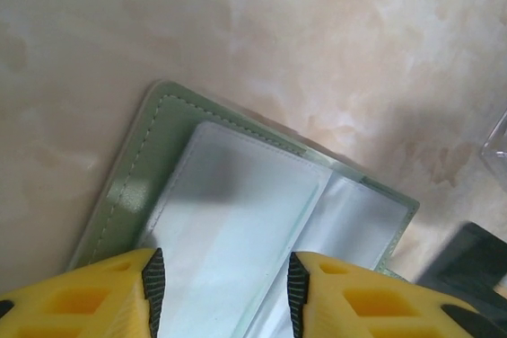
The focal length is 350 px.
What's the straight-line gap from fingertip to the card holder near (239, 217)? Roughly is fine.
Close to 2 cm.

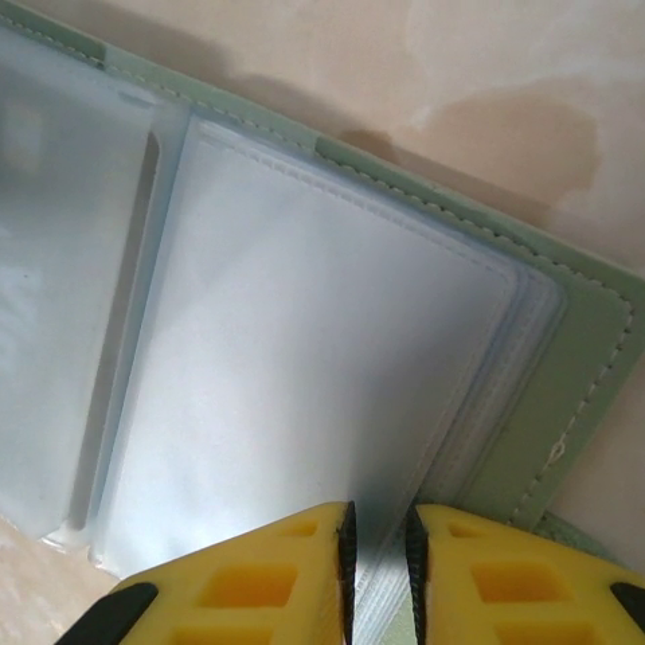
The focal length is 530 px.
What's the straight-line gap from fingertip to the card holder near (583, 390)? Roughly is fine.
Close to 4 cm.

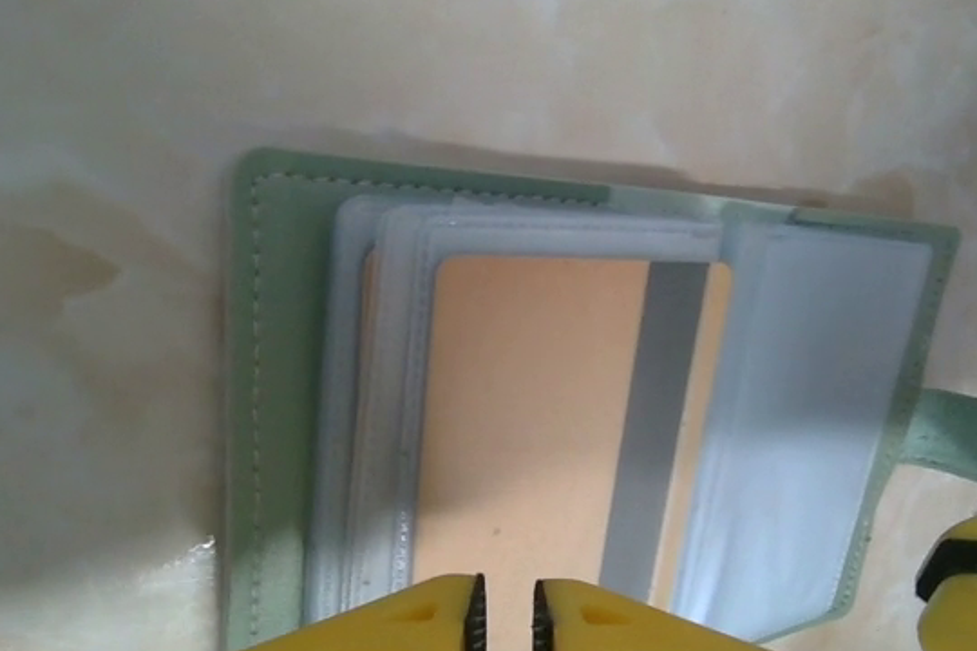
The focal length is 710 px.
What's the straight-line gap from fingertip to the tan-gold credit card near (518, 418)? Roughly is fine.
Close to 3 cm.

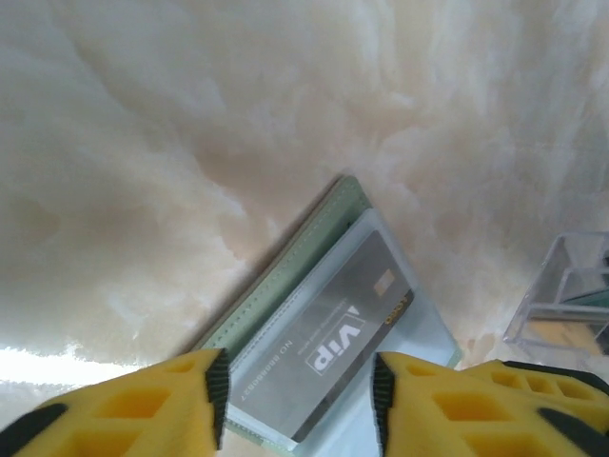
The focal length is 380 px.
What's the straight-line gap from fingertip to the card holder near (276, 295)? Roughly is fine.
Close to 5 cm.

